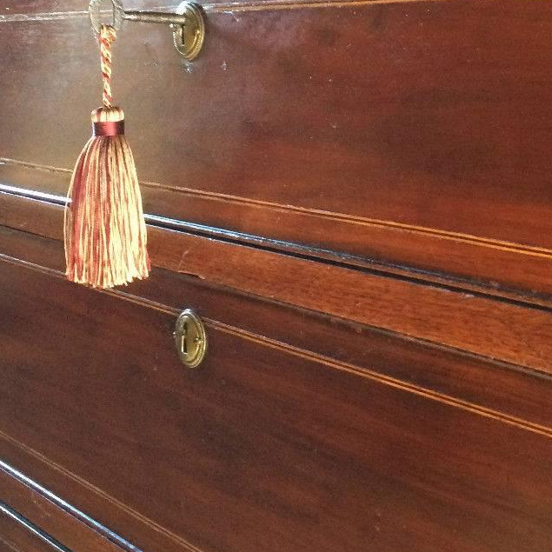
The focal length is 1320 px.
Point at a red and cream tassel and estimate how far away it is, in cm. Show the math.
Position in the image: (107, 198)
Edge pixels: (103, 288), (107, 26)
Size in the image = √((107 - 103)² + (288 - 26)²) = 262 px
True size ≈ 12.5 cm
Distance = focal length · true size / size in the image = 1320 · 12.5 / 262 = 63.0 cm
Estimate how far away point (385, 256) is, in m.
0.567
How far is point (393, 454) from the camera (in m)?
0.576
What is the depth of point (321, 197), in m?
0.595
